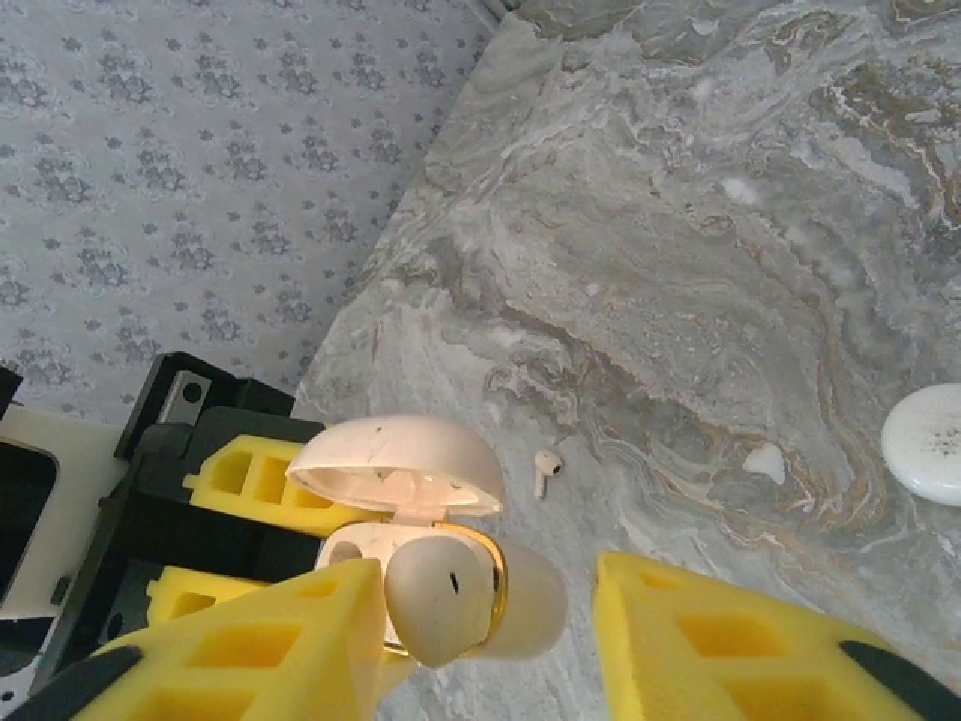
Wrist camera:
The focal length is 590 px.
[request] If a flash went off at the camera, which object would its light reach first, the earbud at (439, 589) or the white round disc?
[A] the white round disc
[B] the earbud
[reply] B
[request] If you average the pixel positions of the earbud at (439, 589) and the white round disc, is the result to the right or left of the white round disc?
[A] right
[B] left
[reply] B
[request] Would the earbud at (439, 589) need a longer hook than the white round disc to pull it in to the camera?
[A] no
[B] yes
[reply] A
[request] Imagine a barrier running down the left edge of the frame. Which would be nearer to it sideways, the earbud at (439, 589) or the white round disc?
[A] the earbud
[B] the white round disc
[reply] A
